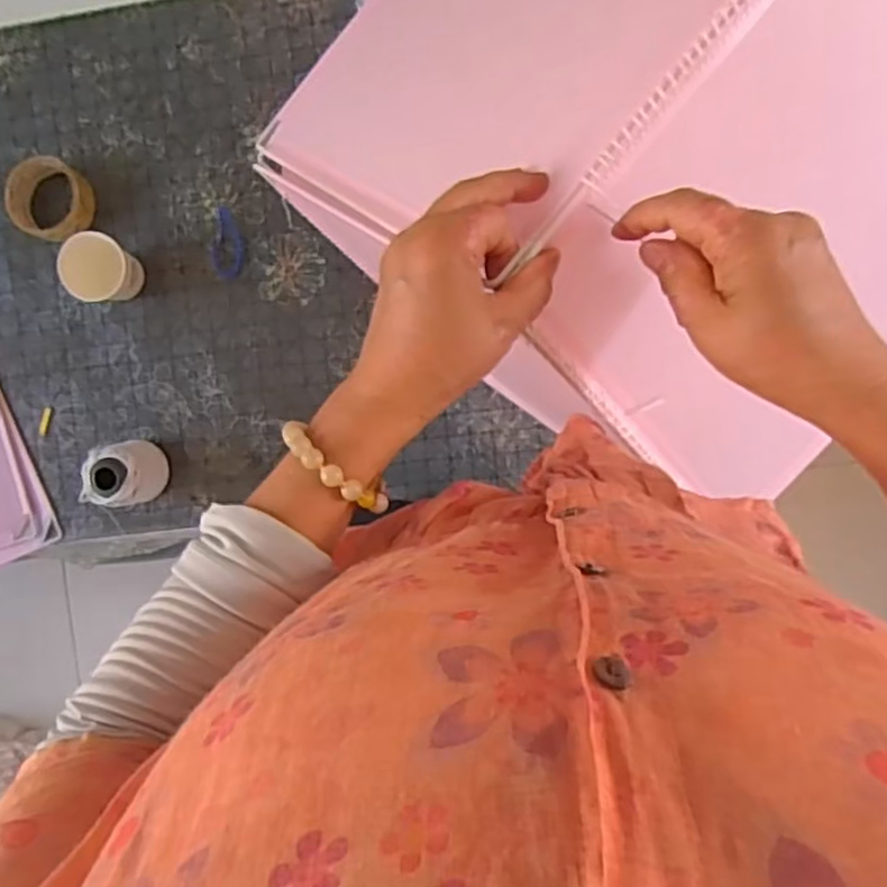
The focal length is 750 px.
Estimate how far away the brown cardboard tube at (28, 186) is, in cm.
86.6
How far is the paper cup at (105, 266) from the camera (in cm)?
82.5
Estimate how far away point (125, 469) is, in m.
0.811
